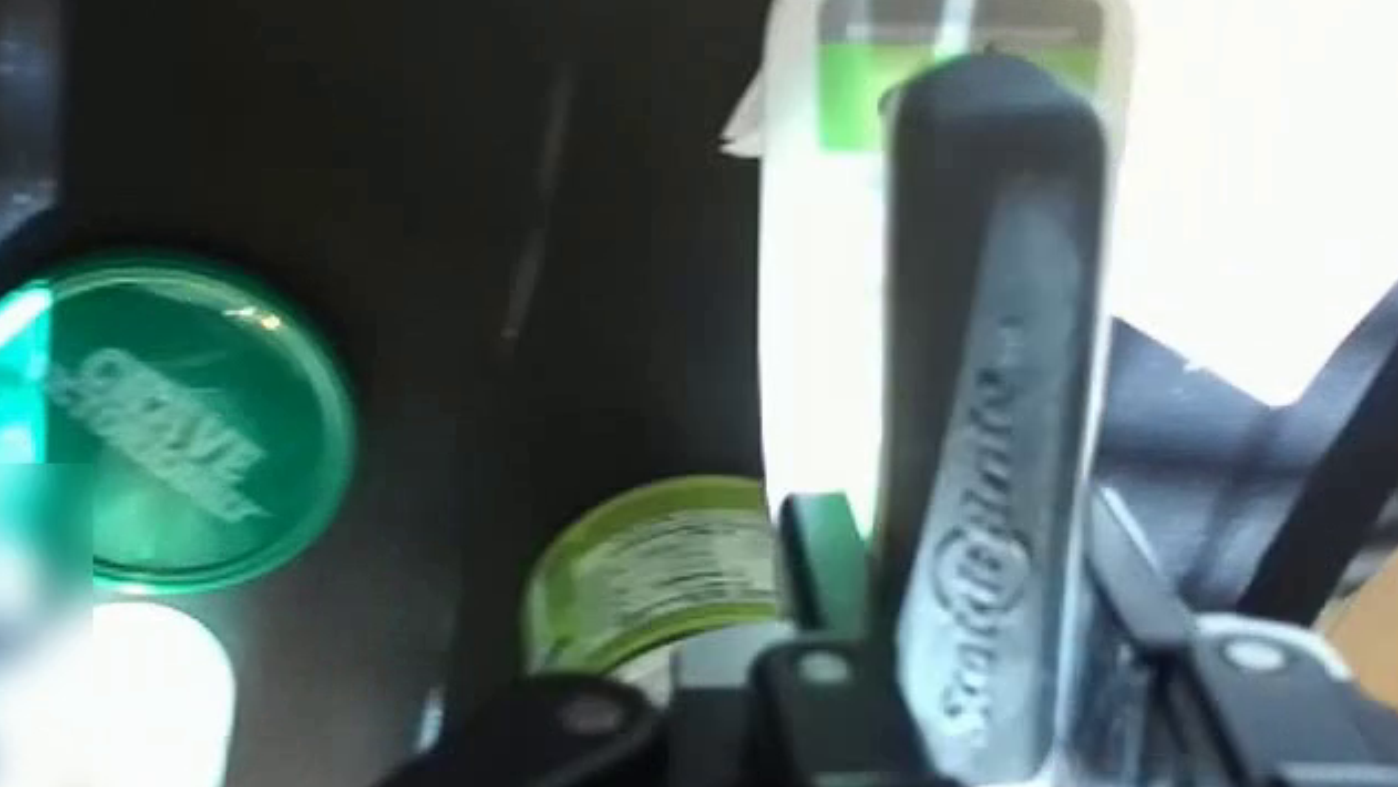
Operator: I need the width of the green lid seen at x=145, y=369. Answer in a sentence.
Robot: A gripper closing on the green lid seen at x=145, y=369 needs an opening of about 0.087 metres.
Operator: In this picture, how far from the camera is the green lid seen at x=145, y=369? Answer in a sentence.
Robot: Along the camera's viewing axis, the green lid seen at x=145, y=369 is 0.353 metres out.
